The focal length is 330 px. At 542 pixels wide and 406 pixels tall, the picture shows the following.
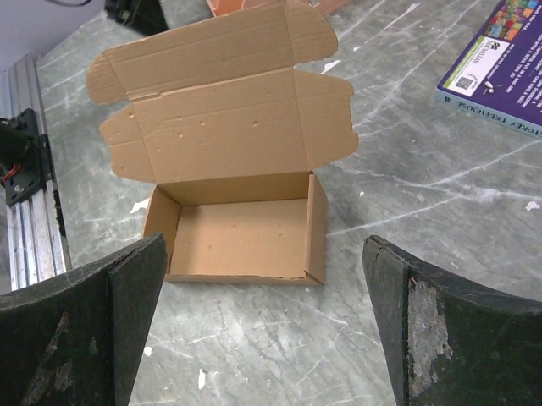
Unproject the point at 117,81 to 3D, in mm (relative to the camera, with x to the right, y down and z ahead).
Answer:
(-155, -115, 319)

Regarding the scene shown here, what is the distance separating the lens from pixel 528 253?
0.263 metres

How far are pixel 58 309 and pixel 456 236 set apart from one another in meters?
0.294

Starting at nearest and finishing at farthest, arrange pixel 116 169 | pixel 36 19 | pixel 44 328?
1. pixel 44 328
2. pixel 116 169
3. pixel 36 19

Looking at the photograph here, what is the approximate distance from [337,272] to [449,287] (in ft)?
0.761

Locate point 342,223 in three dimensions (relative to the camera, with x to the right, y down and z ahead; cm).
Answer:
(6.4, 2.3, 32.6)

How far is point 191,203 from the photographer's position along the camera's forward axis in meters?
0.390

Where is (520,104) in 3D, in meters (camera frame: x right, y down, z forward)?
(0.216, -0.086, 0.292)

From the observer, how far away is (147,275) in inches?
5.18

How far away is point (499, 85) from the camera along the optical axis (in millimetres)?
305

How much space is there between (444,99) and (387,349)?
0.293 meters

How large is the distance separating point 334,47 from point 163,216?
0.246m

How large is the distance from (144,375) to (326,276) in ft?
0.695

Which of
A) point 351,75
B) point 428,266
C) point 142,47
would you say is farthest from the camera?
point 351,75

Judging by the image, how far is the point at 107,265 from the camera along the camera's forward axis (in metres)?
0.105

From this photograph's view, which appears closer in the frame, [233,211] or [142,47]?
[142,47]

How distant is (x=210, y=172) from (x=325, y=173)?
0.392 feet

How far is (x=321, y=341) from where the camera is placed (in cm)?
29.1

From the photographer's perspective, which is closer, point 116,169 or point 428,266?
point 428,266

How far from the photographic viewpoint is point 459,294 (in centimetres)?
7.7

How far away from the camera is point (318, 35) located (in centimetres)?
24.8

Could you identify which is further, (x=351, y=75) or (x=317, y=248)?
(x=351, y=75)

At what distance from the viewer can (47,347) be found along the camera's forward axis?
73mm
